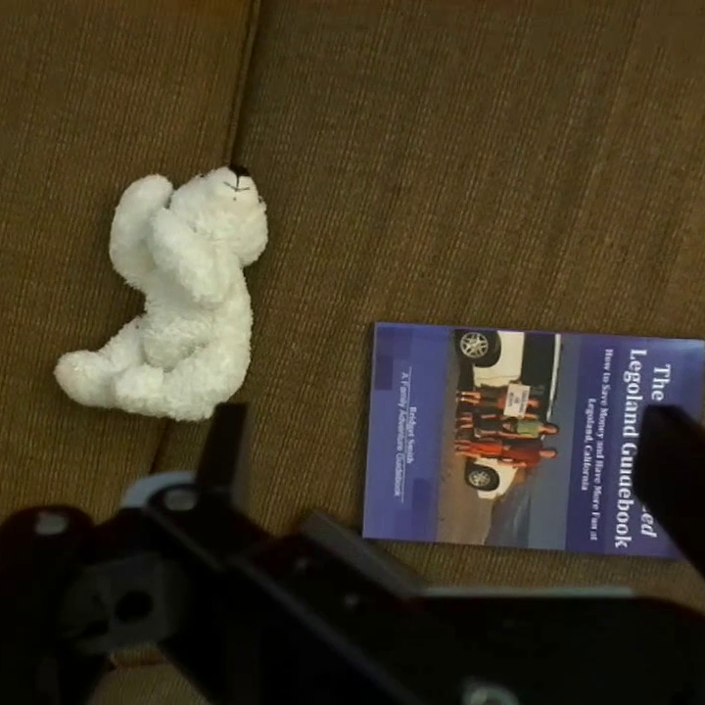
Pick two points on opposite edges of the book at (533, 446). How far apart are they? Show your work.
Actual span ≈ 15.2 cm
Edges: (527, 547), (540, 331)
Apparent span = √((540 - 527)² + (547 - 331)²) = 216 px
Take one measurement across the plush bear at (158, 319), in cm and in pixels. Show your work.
Actual span ≈ 15.2 cm
Edges: (144, 413), (179, 187)
Apparent span = √((179 - 144)² + (413 - 187)²) = 229 px
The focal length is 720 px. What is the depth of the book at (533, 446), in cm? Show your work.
Depth = focal length · actual span / apparent span = 720 · 15.2 / 216 = 50.7 cm
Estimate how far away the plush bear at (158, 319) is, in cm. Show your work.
Depth = focal length · actual span / apparent span = 720 · 15.2 / 229 = 47.8 cm
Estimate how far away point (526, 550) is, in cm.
51.0
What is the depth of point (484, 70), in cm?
49.8
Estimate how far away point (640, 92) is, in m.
0.49
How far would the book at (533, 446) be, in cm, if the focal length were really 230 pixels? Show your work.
Depth = focal length · actual span / apparent span = 230 · 15.2 / 216 = 16.2 cm
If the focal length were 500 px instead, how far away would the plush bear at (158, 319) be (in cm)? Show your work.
Depth = focal length · actual span / apparent span = 500 · 15.2 / 229 = 33.2 cm
